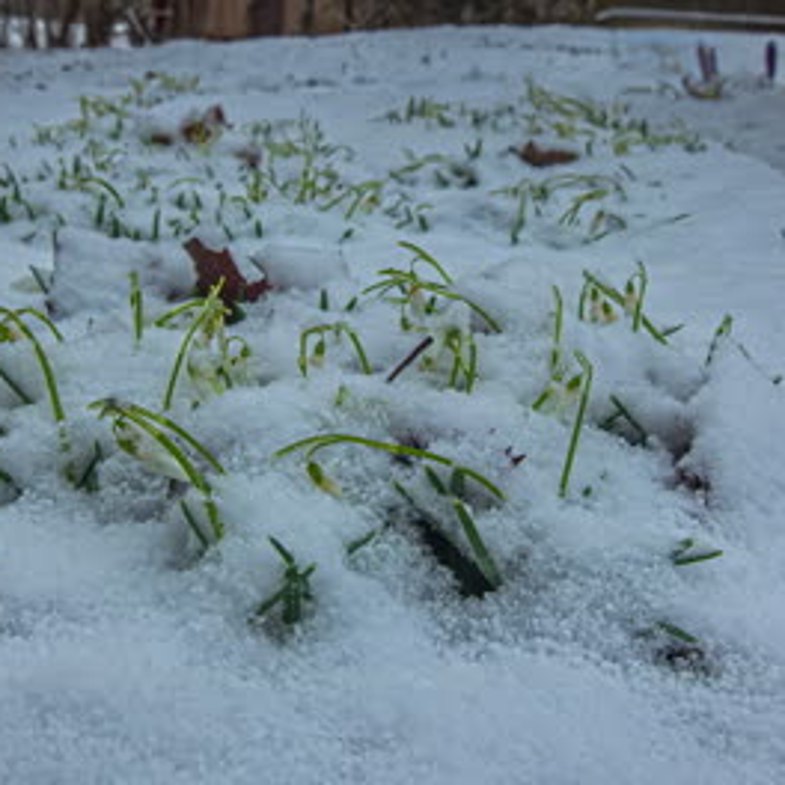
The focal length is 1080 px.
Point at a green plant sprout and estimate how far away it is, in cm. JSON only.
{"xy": [391, 450], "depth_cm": 46.3}
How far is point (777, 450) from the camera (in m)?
0.52
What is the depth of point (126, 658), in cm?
39.4
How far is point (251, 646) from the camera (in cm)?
40.2
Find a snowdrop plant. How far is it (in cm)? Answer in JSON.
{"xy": [435, 480], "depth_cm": 45.3}
